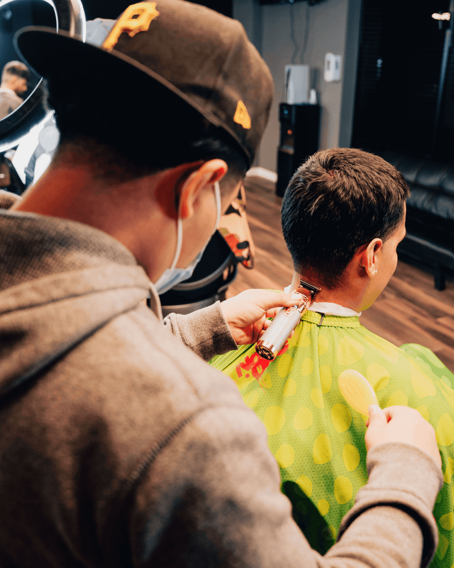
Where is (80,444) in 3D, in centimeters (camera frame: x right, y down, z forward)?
(-13, 15, 44)

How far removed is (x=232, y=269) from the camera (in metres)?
2.12

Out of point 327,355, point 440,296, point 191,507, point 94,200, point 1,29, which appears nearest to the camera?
point 191,507

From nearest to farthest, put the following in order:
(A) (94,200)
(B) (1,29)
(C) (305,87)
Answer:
(A) (94,200)
(B) (1,29)
(C) (305,87)

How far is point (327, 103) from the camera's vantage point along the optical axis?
18.6ft

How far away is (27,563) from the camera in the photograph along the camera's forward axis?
19.0 inches

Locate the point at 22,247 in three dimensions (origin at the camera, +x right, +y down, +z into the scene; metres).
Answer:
(-0.20, -0.04, 0.48)

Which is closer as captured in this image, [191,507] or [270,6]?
[191,507]

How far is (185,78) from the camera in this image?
570 mm

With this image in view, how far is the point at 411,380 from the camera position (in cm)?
114

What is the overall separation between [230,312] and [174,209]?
0.61 m

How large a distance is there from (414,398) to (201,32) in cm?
90

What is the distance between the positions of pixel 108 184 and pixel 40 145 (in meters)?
0.92

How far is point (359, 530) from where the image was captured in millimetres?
570

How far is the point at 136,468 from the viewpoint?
0.43m

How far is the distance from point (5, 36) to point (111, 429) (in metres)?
1.35

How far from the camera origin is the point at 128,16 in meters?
0.63

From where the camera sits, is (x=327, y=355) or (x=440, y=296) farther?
(x=440, y=296)

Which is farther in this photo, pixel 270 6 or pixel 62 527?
pixel 270 6

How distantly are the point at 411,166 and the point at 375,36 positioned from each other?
152 cm

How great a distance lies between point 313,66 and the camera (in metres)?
5.82

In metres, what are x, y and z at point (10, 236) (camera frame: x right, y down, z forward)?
(-0.21, -0.05, 0.49)

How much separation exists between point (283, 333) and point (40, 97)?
0.81m
